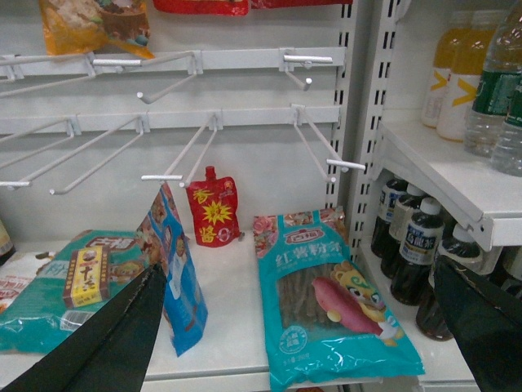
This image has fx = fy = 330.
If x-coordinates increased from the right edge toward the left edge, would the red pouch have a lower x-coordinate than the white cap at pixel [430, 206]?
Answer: No
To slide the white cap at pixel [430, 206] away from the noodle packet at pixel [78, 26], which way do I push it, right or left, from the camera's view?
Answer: Right
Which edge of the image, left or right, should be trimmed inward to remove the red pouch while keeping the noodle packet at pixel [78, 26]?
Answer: Right
